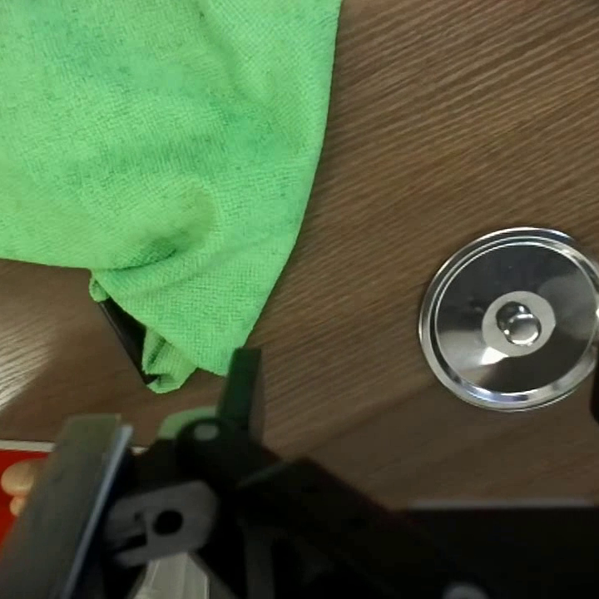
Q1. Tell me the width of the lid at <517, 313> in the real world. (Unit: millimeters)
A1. 95 millimeters

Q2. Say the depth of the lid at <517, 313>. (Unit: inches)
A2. 12.0 inches

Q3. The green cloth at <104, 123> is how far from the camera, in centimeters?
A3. 26.5 centimeters

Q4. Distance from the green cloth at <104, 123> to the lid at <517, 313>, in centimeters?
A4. 21.3 centimeters

